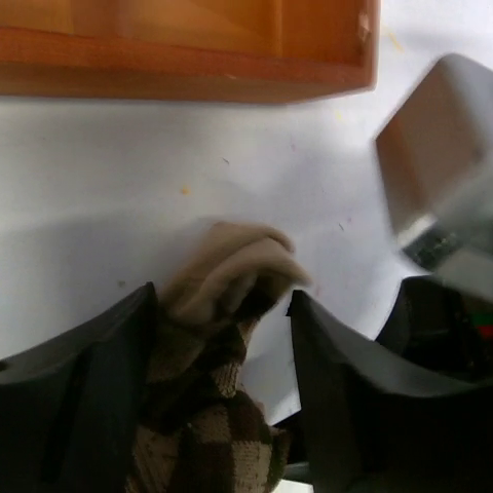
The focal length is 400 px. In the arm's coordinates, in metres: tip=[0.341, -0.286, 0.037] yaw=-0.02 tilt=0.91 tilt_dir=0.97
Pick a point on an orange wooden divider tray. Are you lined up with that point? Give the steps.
Orange wooden divider tray: pixel (191, 48)
Where the gripper would land if it went straight down: (222, 296)
Error right in the image: about -0.026 m
Error up in the image: about 0.074 m
Image right, in the arm's axes = (cos(yaw), sin(yaw)) = (cos(-0.02), sin(-0.02)) = (1.000, -0.020)
Image up, in the arm's axes = (-sin(yaw), cos(yaw)) = (0.020, 1.000)
Move = error right * image right + error up * image up = -0.026 * (1.000, -0.020) + 0.074 * (0.020, 1.000) = (-0.025, 0.075) m
Goal = tip + move = (0.341, -0.286) + (-0.025, 0.075) = (0.316, -0.211) m
Distance to move = sqrt((-0.025)^2 + 0.075^2) = 0.079 m
Lined up (within 0.02 m)? 0.079 >= 0.02, so no
